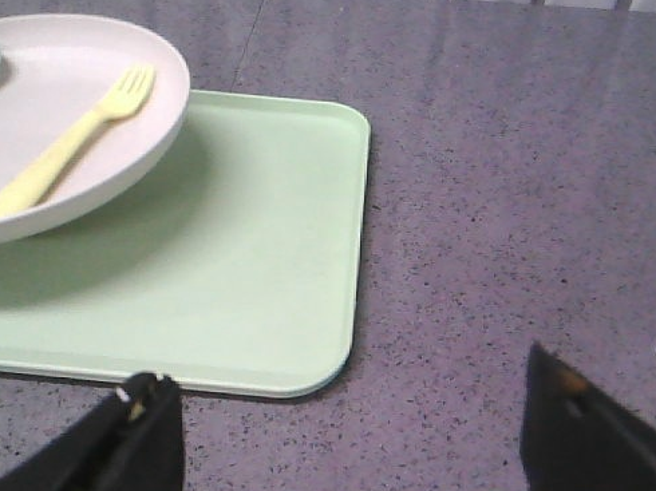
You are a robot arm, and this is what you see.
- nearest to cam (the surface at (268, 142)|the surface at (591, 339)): the surface at (591, 339)
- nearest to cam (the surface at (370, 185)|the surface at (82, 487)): the surface at (82, 487)
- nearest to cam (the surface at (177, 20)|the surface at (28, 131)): the surface at (28, 131)
